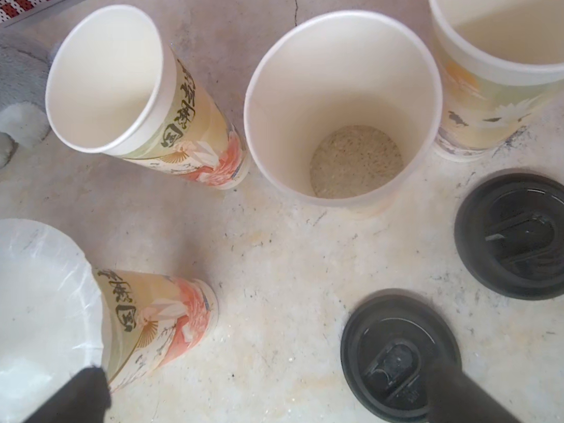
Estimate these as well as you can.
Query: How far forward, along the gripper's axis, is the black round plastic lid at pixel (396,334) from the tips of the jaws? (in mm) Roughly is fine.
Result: About 137 millimeters.
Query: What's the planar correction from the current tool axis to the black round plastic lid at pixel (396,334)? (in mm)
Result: Go 102 millimeters right and 123 millimeters down.
